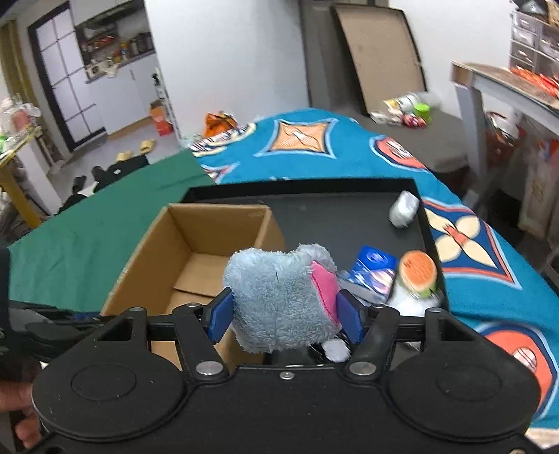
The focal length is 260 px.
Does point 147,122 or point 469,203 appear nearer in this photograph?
point 469,203

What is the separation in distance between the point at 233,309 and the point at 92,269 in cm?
45.9

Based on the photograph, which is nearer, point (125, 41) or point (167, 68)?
point (167, 68)

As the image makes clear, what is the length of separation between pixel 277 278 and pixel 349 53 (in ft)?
2.708

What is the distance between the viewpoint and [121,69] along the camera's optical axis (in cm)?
180.0

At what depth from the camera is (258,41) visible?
129.1 cm

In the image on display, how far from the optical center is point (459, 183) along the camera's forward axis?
566 millimetres

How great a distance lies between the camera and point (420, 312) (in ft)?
0.828

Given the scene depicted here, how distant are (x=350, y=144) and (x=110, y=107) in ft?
8.698

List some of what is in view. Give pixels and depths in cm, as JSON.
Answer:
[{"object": "fluffy grey-blue plush toy", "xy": [283, 300], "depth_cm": 12.3}, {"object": "tray", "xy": [325, 217], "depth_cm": 40.6}, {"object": "blue patterned blanket", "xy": [314, 147], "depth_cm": 57.3}, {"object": "box", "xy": [196, 258], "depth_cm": 36.6}, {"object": "blue packet", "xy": [374, 271], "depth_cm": 29.6}]

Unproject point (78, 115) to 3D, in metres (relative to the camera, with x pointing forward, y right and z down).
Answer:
(2.162, -2.510, -1.373)

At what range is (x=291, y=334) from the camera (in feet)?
0.415

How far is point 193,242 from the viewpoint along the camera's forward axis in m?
0.355

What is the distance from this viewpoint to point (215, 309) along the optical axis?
10.3 cm

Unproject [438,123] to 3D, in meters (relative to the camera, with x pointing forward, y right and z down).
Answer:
(0.694, 0.493, -0.345)

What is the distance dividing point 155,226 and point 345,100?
0.722 m

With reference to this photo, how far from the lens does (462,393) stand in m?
0.039

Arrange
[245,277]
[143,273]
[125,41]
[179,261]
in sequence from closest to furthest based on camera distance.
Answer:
[245,277] → [143,273] → [179,261] → [125,41]
